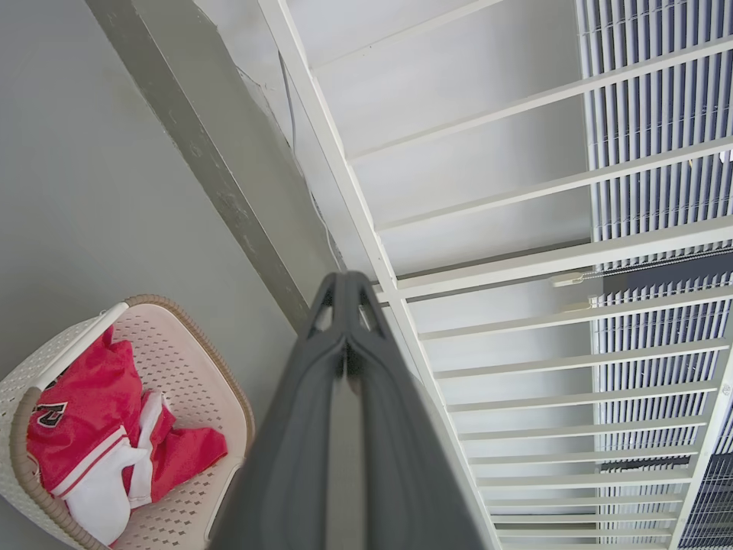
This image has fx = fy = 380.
Distance of pixel (x=427, y=201) relative to pixel (x=718, y=429)?
(A) 1115 mm
(B) 2490 mm
(C) 3723 mm
(D) 1666 mm
Answer: (A)
What distance separates pixel (x=608, y=528) from the camera?
(A) 995 mm
(B) 1547 mm
Answer: (B)
Which is nearer in depth, pixel (x=714, y=202) or pixel (x=14, y=221)?
(A) pixel (x=714, y=202)
(B) pixel (x=14, y=221)
Answer: (B)
